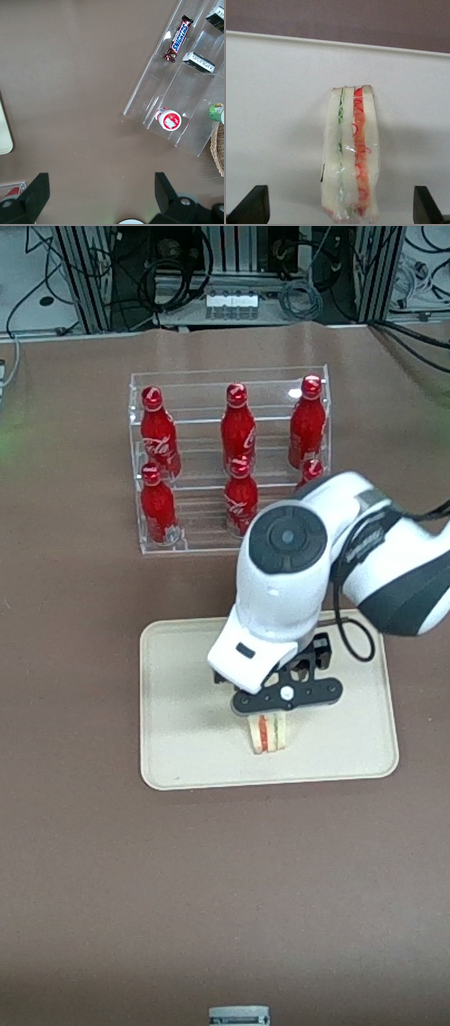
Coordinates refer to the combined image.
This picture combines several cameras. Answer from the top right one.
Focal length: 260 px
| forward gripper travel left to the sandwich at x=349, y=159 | 3 inches |
